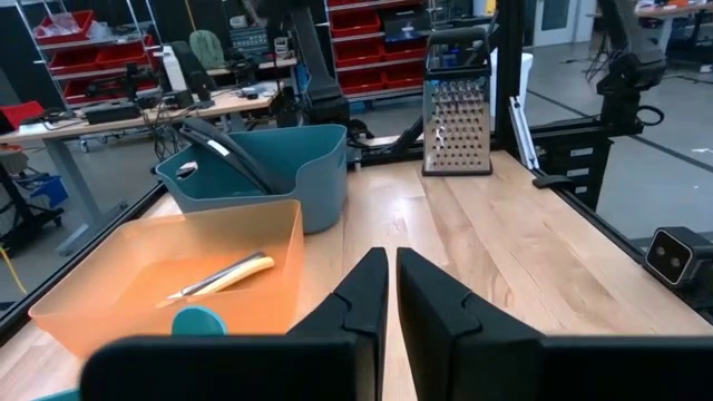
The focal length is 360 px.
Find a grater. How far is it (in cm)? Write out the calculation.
Pixel: (457, 81)
Edges: (457, 28), (457, 174)
Size in the image = 174 - 28 = 146 px
Real size: about 25.3 cm
Depth = focal length * real size / size in the image = 360 * 25.3 / 146 = 62.4 cm
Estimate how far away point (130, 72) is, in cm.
280.0
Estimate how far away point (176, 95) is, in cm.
232.3
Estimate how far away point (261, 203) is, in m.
0.518
